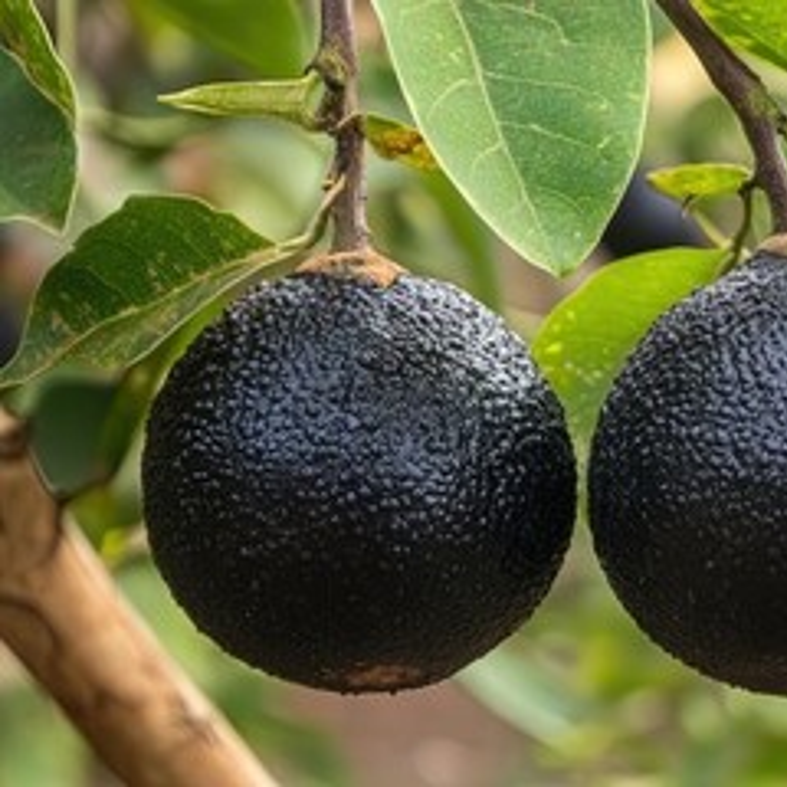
How far is the green leaf at x=614, y=322 from the fruit calyx at x=355, y=267?

9 centimeters

How far is the point at x=464, y=129 from the point at x=263, y=473?

6 centimeters

How far is the point at x=191, y=464 from the point at x=683, y=424?

8 centimeters

Give the depth of the fruit calyx at x=355, y=267 relative to the camera.

70 centimeters

